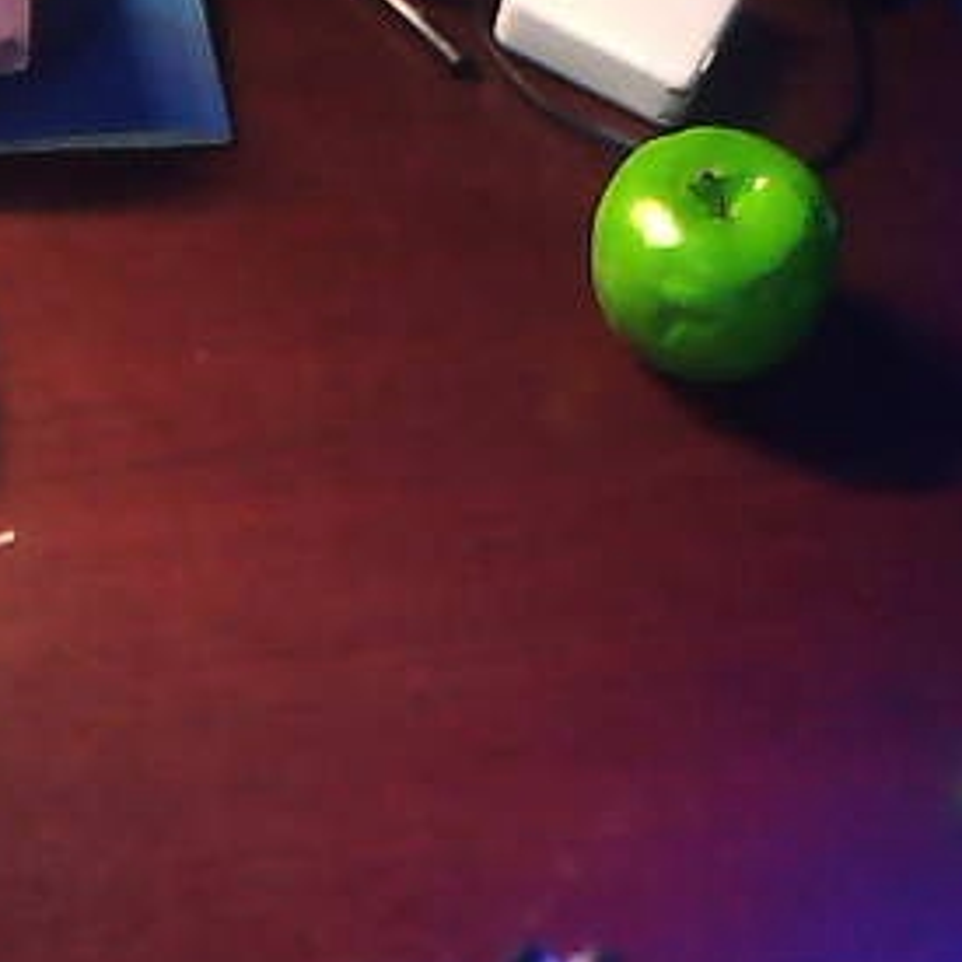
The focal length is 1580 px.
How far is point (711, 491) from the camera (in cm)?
51.5
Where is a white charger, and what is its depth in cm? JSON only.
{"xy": [620, 5], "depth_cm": 60.5}
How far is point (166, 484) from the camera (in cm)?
46.5
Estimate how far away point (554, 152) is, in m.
0.591
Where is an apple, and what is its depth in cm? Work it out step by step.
Position in the image: (711, 229)
Opposite edges: (715, 127), (715, 379)
Span in the image = 379 - 127 = 252 px
Actual span ≈ 8.2 cm
Distance from the camera = focal length × actual span / span in the image = 1580 × 8.2 / 252 = 51.4 cm
